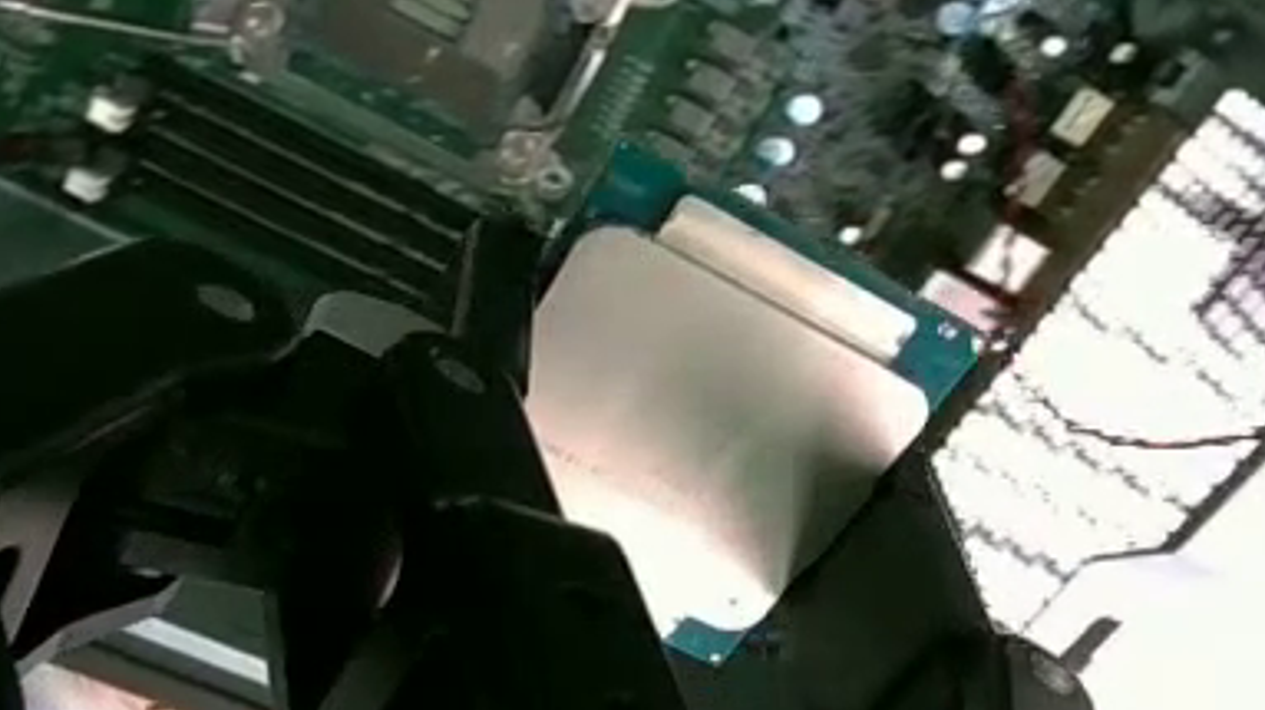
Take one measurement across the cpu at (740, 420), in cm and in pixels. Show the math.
True span ≈ 4.4 cm
Endpoints: (558, 267), (851, 513)
Span in the image = sqrt((851 - 558)^2 + (513 - 267)^2) = 383 px
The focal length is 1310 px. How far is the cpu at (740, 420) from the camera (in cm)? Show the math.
Distance from the camera = focal length * true span / span in the image = 1310 * 4.4 / 383 = 15.0 cm
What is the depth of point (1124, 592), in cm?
24.1
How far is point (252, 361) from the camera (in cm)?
10.6
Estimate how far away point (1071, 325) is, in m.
0.382
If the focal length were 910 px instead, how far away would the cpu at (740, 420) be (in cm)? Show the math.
Distance from the camera = focal length * true span / span in the image = 910 * 4.4 / 383 = 10.5 cm
